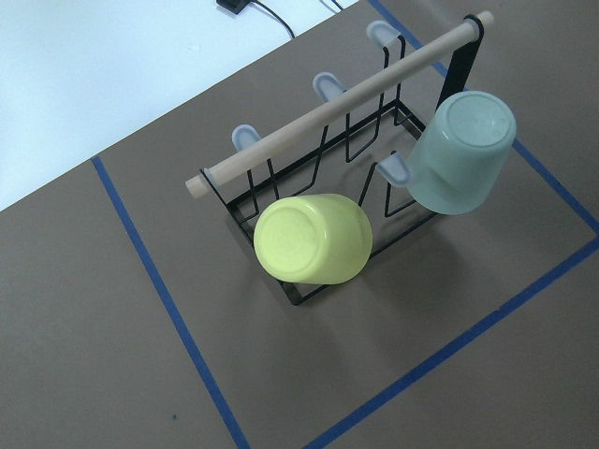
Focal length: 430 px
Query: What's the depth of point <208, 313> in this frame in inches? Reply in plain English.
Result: About 17.6 inches from the camera.
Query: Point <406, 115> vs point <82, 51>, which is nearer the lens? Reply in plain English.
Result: I'd say point <406, 115>.
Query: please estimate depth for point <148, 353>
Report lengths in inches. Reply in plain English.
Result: Close to 17.3 inches.
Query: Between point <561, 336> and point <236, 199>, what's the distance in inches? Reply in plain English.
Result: Approximately 13.8 inches.
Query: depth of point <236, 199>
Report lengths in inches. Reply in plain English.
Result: Approximately 19.0 inches.
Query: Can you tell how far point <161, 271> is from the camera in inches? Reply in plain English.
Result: 18.4 inches.
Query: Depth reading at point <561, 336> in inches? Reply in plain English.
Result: Roughly 16.0 inches from the viewpoint.
